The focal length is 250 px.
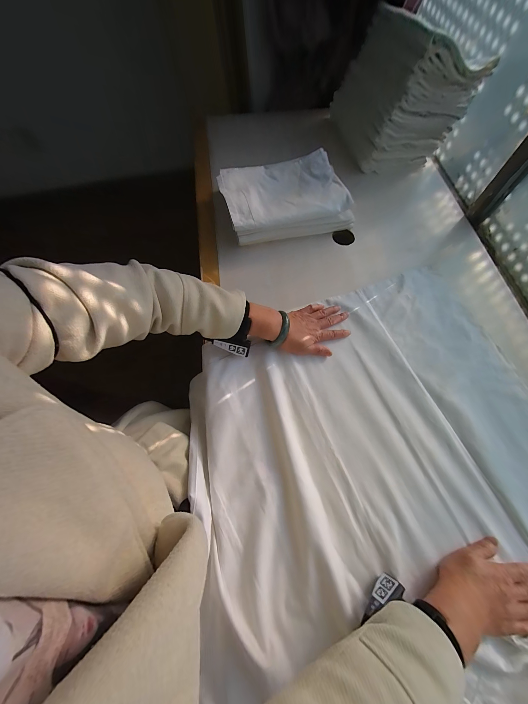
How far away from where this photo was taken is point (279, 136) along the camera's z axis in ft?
2.830

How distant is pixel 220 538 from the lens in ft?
1.216

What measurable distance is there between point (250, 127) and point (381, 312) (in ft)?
2.654

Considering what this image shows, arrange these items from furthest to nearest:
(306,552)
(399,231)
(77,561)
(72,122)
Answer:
(72,122) → (399,231) → (306,552) → (77,561)

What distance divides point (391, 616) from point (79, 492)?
0.354m

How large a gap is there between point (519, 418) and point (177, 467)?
1.992 feet

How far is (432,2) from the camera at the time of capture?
699mm

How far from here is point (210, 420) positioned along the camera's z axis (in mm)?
431

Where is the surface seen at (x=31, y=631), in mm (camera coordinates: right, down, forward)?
(-120, 145, 129)

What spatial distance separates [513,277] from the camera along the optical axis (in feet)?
1.946

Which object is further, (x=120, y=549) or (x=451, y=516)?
(x=451, y=516)

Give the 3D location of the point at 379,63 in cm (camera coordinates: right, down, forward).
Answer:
(32.5, -81.2, 70.0)

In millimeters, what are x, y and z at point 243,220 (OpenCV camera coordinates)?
(-44, -283, 536)

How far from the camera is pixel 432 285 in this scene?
0.553 m

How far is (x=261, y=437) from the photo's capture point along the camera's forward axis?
0.429 meters

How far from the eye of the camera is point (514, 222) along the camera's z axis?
57.7 cm

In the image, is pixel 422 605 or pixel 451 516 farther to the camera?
pixel 451 516

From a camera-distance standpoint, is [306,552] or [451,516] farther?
[451,516]

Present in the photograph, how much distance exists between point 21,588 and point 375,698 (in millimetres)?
285

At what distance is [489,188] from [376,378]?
55.5 centimetres

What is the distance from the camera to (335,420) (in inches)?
17.25

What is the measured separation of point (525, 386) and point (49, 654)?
28.14 inches

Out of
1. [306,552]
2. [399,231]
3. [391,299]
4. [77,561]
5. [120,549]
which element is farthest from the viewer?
[399,231]
